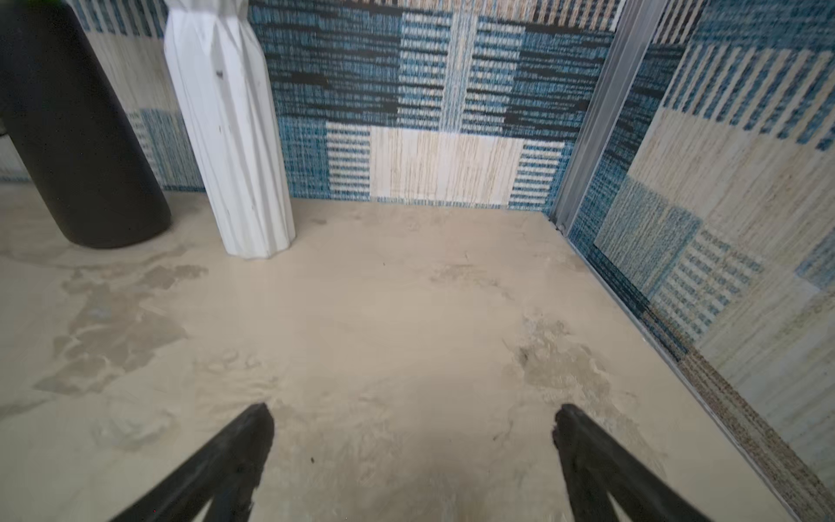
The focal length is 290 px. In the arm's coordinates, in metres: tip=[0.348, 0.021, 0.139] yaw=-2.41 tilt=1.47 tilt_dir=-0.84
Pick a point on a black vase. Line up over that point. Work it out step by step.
Black vase: at (77, 135)
Spot straight below the gripper: below the image
Offset right in the image ≈ -0.321 m
Offset up in the image ≈ 0.246 m
Image right, in the arm's axes = (cos(yaw), sin(yaw)) = (cos(-2.41), sin(-2.41)) = (-0.744, -0.668)
Image up, in the arm's axes = (-sin(yaw), cos(yaw)) = (0.668, -0.744)
Move = offset right · image right + offset up · image up = -0.321 · (-0.744, -0.668) + 0.246 · (0.668, -0.744) = (0.403, 0.031) m
New position = tip + move = (0.348, 0.021) + (0.403, 0.031) = (0.751, 0.052) m
Distance to move = √(0.403² + 0.031²) = 0.404 m
Lined up already (within 0.02 m)? 0.404 ≥ 0.02, so no
